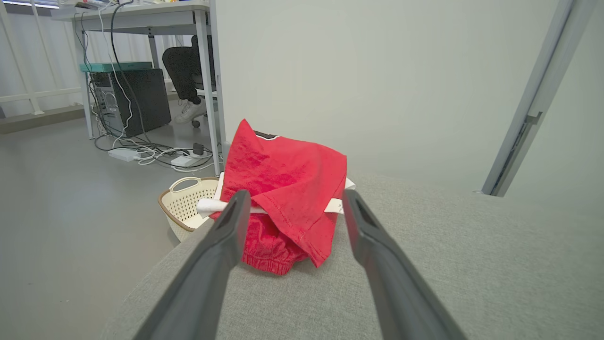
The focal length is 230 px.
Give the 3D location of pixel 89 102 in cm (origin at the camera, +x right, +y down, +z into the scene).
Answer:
(-152.1, -56.3, 158.2)

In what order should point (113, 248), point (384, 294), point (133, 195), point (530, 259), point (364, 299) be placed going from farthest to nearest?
point (133, 195)
point (113, 248)
point (530, 259)
point (364, 299)
point (384, 294)

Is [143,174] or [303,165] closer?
[303,165]

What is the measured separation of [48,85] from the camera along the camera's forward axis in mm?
2049

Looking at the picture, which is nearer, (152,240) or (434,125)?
(434,125)

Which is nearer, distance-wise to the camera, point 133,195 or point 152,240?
point 152,240

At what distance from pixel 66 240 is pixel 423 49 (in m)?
1.345

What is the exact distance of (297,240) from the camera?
0.227 metres

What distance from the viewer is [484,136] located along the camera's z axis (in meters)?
0.664

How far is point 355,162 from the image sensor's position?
0.840 meters

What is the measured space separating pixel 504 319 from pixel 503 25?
697mm

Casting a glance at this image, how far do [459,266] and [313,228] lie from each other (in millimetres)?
177

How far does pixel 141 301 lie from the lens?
0.215 metres

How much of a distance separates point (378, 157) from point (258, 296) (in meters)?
0.681

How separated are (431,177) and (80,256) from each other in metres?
1.209

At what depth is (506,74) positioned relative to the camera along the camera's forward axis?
58.6 cm

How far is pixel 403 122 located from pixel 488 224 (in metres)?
0.465

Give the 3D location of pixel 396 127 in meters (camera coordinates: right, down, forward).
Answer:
(0.303, -0.174, 0.742)

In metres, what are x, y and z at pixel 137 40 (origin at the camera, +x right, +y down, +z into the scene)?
(-1.405, -1.197, 1.892)

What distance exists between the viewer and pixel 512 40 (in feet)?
1.811

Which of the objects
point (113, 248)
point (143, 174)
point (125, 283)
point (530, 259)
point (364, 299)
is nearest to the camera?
point (364, 299)

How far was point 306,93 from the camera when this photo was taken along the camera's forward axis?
80.0 cm

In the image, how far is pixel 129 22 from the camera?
3.470ft
